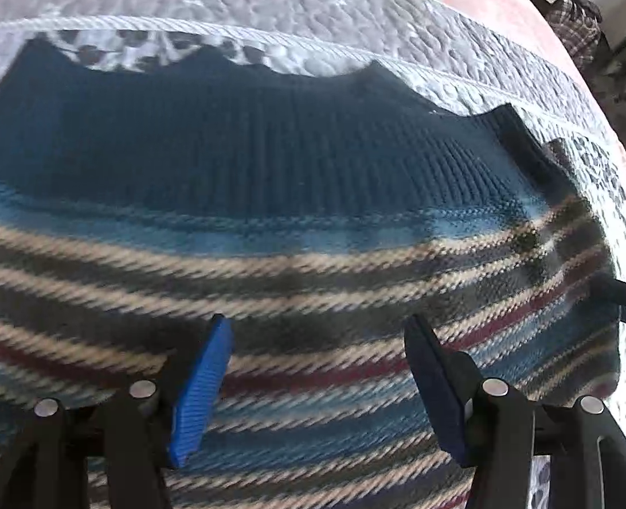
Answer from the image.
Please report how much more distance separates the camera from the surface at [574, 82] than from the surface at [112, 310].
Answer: About 0.342 metres.
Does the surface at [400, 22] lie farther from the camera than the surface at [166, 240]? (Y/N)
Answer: Y.
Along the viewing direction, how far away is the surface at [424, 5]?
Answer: Depth: 0.330 metres.
